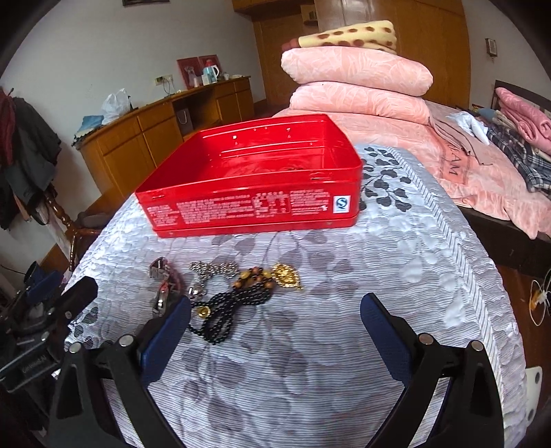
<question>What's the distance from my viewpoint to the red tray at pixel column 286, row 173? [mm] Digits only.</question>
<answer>173</answer>
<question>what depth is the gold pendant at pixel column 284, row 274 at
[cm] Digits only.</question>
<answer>17.6</answer>
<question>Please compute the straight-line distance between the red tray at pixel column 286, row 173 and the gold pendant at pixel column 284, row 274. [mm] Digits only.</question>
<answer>85</answer>
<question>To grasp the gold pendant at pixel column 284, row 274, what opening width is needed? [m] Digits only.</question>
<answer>0.024</answer>
